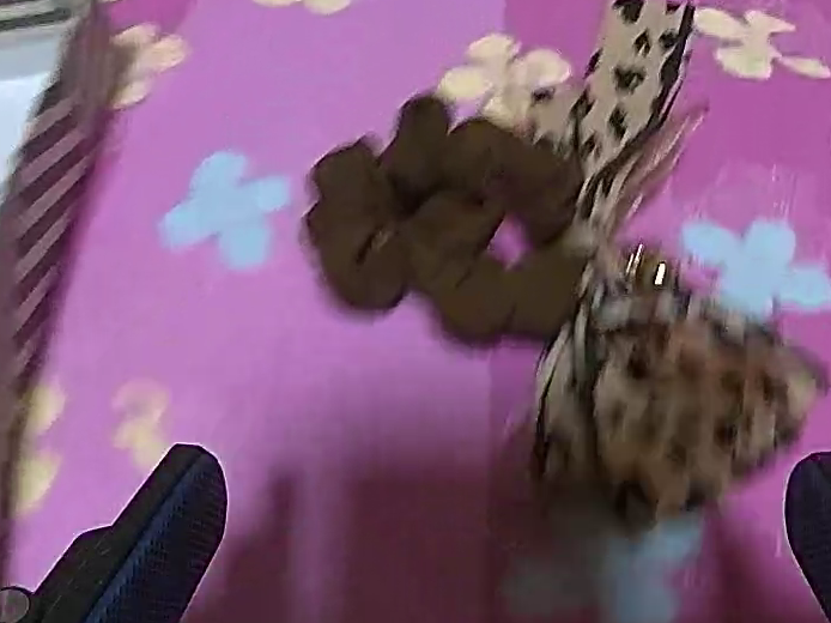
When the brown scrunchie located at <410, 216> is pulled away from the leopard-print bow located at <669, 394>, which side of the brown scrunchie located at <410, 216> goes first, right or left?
left
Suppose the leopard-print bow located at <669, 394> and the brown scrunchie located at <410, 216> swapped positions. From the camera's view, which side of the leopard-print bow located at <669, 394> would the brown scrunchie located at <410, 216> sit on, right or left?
right
